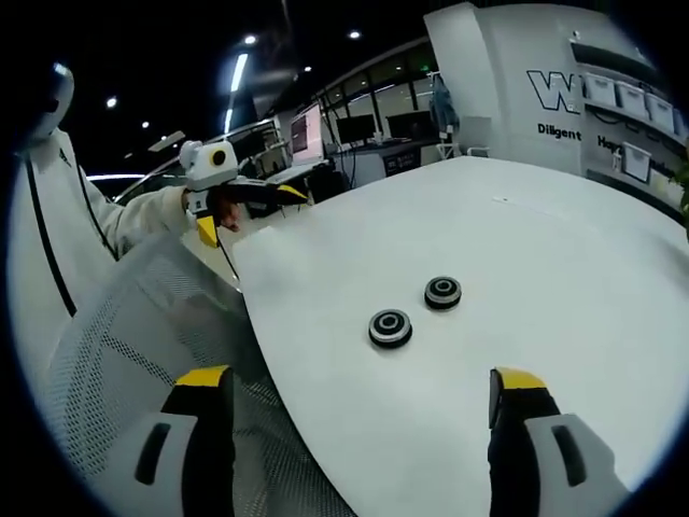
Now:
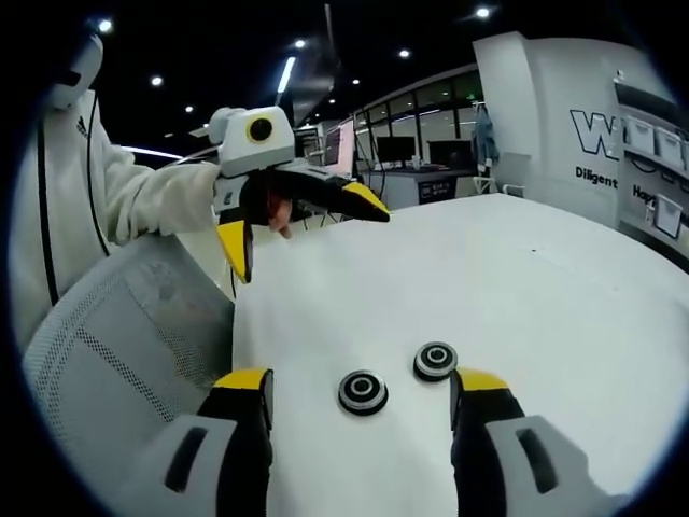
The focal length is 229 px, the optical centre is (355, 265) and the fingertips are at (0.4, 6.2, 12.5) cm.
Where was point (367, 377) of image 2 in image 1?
[392, 314]
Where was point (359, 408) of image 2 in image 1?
[389, 341]
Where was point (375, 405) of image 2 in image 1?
[403, 336]
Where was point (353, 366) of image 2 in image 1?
[376, 309]
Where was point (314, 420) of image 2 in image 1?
[352, 362]
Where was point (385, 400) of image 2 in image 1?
[411, 330]
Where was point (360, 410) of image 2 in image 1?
[391, 342]
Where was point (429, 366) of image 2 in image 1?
[438, 295]
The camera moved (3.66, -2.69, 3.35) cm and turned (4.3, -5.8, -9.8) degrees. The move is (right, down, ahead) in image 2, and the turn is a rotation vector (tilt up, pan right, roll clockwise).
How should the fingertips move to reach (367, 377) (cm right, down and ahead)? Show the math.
Match in image 1: (392, 314)
Lens distortion: too large to triangulate
Depth by eye ≈ 18.7 cm
Right of the camera ≈ 1.1 cm
Down from the camera ≈ 10.0 cm
Offset = (right, down, depth) − fingertips = (1.1, 10.0, 18.7) − (0.4, 6.2, 12.5) = (0.7, 3.8, 6.2) cm
Between the fingers? no
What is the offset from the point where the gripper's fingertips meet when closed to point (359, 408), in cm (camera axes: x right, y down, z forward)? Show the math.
Match in image 1: (389, 341)
Lens distortion: large, but it mostly cancels out here
With the camera's turn undone = (389, 341) rotated by (-4.3, 5.8, 9.8) degrees = (399, 369)
Parallax in x = 399 − 359 = 40 px
Pixels from centre = 399 − 355 = 44 px
Depth = (focal length × move right − pixels from centre × move ahead) ÷ parallax = (229 × 3.66 − 44 × 3.35) ÷ 40 = (838.14 − 147.4) ÷ 40 = 690.74 ÷ 40 = 17.3 cm
Right of the camera ≈ 0.3 cm
Down from the camera ≈ 12.6 cm
Offset = (right, down, depth) − fingertips = (0.3, 12.6, 17.3) − (0.4, 6.2, 12.5) = (-0.1, 6.4, 4.8) cm
Between the fingers? no
